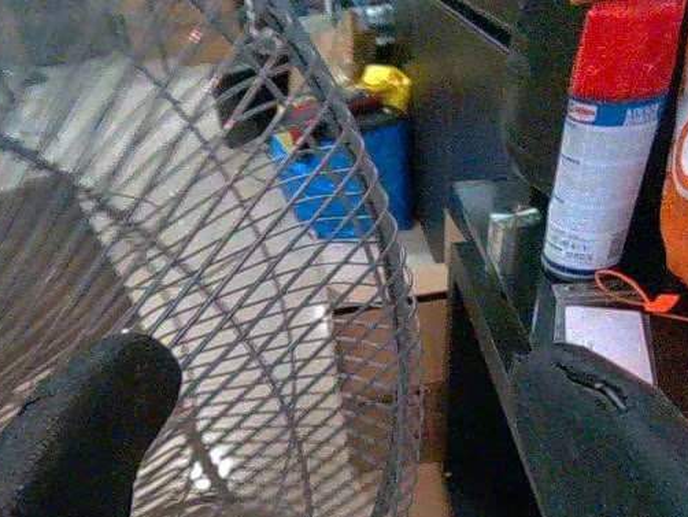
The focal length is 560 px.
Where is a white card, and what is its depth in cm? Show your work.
Position in the image: (611, 332)
Edge pixels: (565, 307), (647, 348)
Apparent size = sqrt((647 - 565)^2 + (348 - 307)^2) = 92 px
Real size ≈ 6.1 cm
Depth = focal length * real size / apparent size = 560 * 6.1 / 92 = 37.1 cm
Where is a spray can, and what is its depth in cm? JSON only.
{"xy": [624, 62], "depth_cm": 34.8}
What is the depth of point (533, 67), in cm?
47.8
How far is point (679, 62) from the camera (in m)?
0.362
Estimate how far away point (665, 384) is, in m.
0.356
